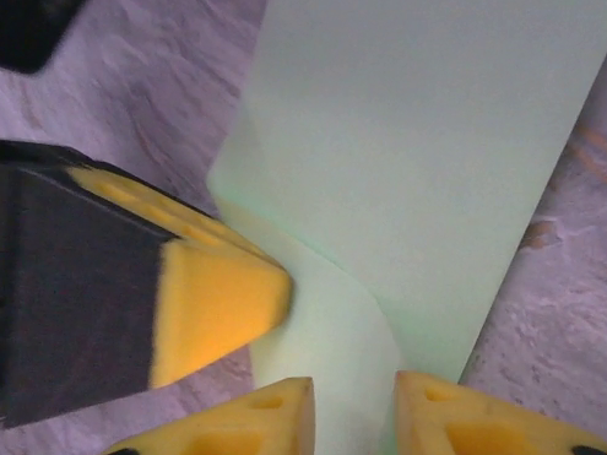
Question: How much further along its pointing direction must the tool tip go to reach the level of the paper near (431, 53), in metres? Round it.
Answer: Roughly 0.05 metres ahead of the tips.

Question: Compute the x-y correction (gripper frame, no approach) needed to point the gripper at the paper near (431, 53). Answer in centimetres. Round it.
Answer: Go 2 centimetres to the right and 6 centimetres up.

